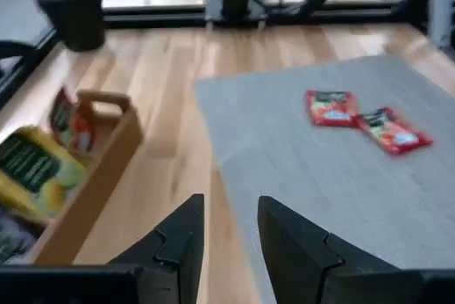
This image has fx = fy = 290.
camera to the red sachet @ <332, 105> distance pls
39.9 cm
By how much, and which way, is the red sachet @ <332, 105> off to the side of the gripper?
right by 16.0 cm
